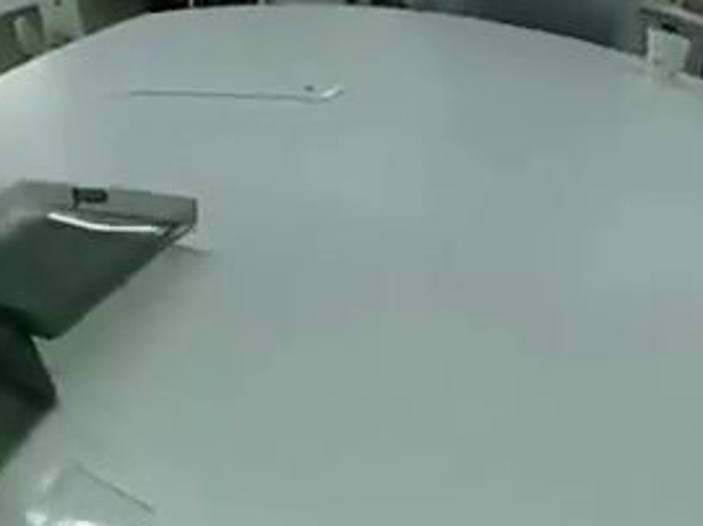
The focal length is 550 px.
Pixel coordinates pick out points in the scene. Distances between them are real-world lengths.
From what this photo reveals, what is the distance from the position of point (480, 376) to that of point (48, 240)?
0.834ft

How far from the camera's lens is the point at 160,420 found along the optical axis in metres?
0.21

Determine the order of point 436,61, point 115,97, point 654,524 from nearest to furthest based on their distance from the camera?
1. point 654,524
2. point 115,97
3. point 436,61

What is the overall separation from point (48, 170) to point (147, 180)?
12.5 cm

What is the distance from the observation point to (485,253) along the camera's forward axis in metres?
0.30

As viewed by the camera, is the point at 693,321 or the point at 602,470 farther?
the point at 693,321

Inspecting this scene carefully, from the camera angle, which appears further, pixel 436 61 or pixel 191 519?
pixel 436 61

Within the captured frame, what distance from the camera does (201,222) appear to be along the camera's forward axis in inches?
13.11

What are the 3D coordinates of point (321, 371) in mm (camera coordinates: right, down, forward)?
(-13, 46, 230)

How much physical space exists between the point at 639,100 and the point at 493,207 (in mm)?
429

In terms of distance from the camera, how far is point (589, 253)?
0.31 metres

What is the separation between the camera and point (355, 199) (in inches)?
13.91

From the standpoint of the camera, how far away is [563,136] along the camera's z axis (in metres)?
0.47

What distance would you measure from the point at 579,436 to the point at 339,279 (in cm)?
14.0

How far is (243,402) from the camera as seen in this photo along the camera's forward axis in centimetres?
21.5

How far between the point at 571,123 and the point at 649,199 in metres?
0.15

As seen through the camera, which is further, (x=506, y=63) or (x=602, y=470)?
(x=506, y=63)

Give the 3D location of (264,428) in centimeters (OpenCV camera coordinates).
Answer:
(-3.4, 6.3, 20.4)

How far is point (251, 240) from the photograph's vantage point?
0.31 meters

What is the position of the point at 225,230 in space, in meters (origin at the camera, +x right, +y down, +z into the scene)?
(-0.074, -0.021, 0.324)

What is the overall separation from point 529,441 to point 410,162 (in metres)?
0.25

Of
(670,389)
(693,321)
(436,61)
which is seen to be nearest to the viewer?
(670,389)

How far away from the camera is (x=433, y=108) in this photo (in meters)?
0.51
